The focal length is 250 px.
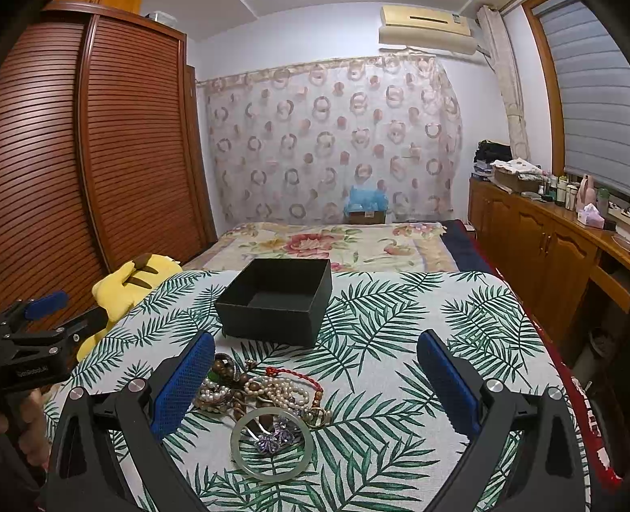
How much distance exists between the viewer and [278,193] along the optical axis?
7.305ft

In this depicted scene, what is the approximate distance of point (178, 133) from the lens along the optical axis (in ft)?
3.683

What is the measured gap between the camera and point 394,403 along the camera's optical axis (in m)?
0.200

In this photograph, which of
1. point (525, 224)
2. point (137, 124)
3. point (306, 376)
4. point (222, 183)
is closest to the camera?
point (306, 376)

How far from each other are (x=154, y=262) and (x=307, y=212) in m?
1.664

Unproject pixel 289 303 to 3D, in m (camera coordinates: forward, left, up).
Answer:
(0.372, 0.039, -0.071)

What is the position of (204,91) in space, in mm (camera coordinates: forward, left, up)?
(1875, 1080, 1629)

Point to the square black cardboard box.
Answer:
(277, 302)

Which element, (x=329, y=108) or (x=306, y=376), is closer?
(x=306, y=376)

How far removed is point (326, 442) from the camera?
0.172 meters

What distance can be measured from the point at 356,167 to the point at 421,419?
2.105m

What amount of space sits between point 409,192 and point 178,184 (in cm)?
179.1

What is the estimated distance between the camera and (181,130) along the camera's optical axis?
3.719 feet

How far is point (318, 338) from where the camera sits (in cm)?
29.8

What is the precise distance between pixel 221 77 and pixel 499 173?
8.315 ft

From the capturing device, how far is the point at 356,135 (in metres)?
1.932

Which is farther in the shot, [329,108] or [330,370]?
[329,108]

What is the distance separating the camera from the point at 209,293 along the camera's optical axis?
0.423 metres
